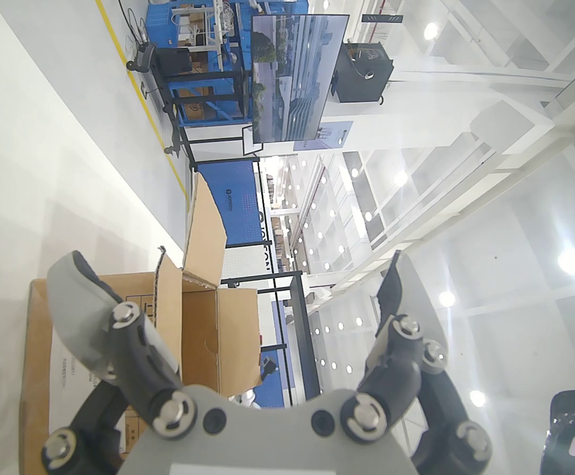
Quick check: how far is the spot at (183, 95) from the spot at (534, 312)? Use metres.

Estimated: 6.228 m.

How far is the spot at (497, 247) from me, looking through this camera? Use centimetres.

It's 441.2 cm away.

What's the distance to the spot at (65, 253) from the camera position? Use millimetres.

It's about 275 mm away.

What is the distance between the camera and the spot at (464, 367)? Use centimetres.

It's about 431.8 cm away.

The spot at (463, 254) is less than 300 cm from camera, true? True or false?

false

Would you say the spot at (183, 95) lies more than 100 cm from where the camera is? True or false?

true

